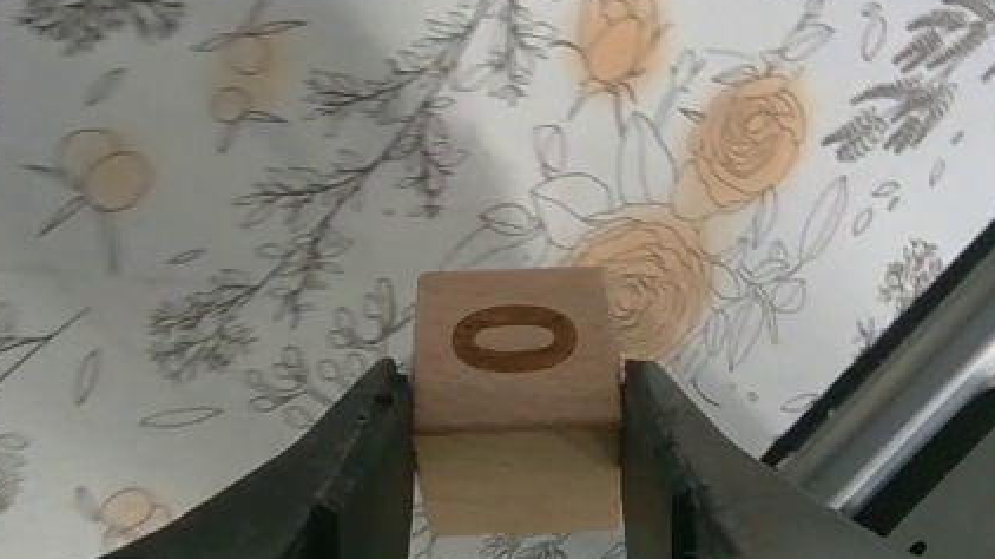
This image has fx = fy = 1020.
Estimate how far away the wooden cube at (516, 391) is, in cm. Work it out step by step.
True size ≈ 3.9 cm
Edges: (512, 273), (521, 534)
Size in pixels = sqrt((521 - 512)^2 + (534 - 273)^2) = 261 px
Distance from the camera = focal length * true size / size in pixels = 1020 * 3.9 / 261 = 15.2 cm
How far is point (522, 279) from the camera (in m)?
0.16
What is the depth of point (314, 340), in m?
0.19
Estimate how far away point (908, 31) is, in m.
0.22
